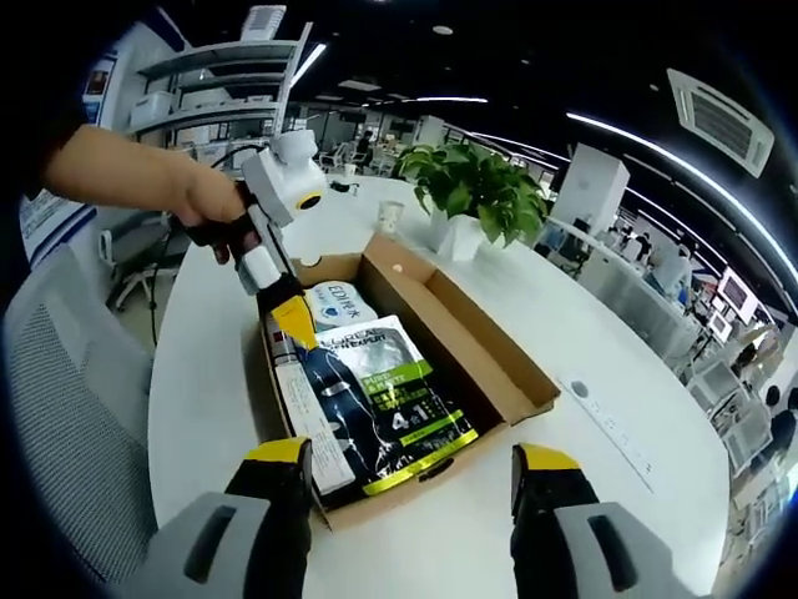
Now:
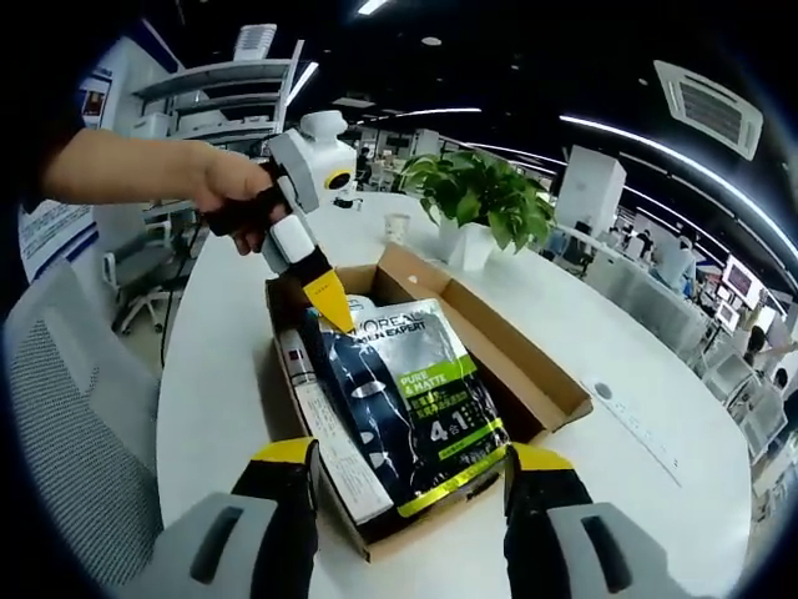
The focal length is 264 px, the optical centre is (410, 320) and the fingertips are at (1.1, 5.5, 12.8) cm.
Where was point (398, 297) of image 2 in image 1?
[379, 286]
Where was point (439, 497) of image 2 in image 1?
[403, 478]
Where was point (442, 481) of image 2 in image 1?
[405, 464]
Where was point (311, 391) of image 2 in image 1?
[290, 371]
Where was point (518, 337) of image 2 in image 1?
[496, 331]
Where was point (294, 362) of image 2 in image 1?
[278, 343]
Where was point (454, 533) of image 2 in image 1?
[415, 511]
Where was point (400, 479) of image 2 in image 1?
[365, 463]
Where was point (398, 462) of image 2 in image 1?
[362, 448]
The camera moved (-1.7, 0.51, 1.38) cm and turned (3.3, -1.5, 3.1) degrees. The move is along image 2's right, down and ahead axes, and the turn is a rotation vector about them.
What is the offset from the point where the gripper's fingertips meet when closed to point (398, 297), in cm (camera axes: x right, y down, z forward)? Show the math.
Same point in image 1: (379, 286)
Lens distortion: small
With the camera's turn undone = (379, 286) rotated by (-3.3, 1.5, -3.1) degrees = (385, 303)
Parallax in x = 385 − 398 = -13 px
Pixels from centre = 385 − 410 = -25 px
Depth = (focal length × move right − pixels from centre × move ahead) ÷ parallax = (264 × (-1.7) − (-25) × 1.38) ÷ (-13) = (-448.8 − (-34.5)) ÷ (-13) = -414.3 ÷ (-13) = 31.9 cm
Right of the camera = (x − centre x) × depth ÷ focal length = (398 − 410) × 31.9 ÷ 264 = -1.4 cm
Down from the camera = (y − centre y) × depth ÷ focal length = (297 − 320) × 31.9 ÷ 264 = -2.8 cm
From the fingertips = (right, down, depth) − fingertips = (-1.4, -2.8, 31.9) − (1.1, 5.5, 12.8) = (-2.5, -8.3, 19.1) cm
Between the fingers? no
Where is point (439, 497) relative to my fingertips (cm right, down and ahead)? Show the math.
Same point in image 1: (403, 478)
Lens distortion: too large to triangulate
Depth ≈ 14.5 cm
Right of the camera ≈ 1.9 cm
Down from the camera ≈ 11.6 cm
From the fingertips = (right, down, depth) − fingertips = (1.9, 11.6, 14.5) − (1.1, 5.5, 12.8) = (0.8, 6.1, 1.7) cm
Between the fingers? no
